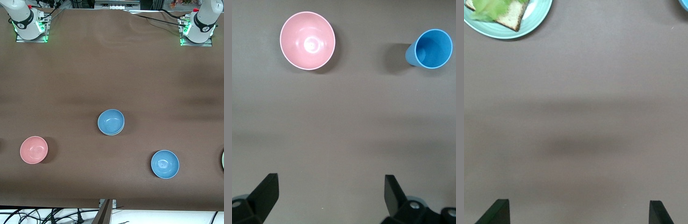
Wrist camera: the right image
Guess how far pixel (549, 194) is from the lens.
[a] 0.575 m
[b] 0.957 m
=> [a] 0.575 m
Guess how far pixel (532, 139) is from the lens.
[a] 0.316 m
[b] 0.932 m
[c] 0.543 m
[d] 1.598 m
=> [c] 0.543 m
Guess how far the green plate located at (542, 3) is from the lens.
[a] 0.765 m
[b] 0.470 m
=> [b] 0.470 m
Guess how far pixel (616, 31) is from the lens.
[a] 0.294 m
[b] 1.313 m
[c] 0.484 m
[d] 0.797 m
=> [c] 0.484 m
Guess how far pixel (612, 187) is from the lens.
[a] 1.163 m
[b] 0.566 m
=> [b] 0.566 m
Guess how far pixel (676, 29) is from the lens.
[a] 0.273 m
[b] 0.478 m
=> [b] 0.478 m
